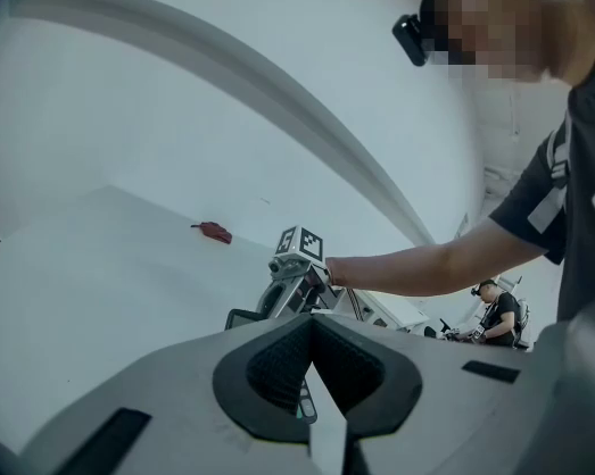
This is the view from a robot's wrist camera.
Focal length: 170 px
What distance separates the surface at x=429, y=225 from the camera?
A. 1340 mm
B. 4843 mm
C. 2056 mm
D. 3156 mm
A

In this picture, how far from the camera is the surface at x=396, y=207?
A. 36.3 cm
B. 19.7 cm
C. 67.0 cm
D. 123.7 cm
D

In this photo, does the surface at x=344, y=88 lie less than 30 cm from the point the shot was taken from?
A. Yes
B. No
B

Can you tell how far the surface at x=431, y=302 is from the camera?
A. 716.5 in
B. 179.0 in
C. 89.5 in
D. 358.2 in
C

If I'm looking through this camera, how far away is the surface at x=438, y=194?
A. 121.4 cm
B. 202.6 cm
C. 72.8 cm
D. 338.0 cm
A

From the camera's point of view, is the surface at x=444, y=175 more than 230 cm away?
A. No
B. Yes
A

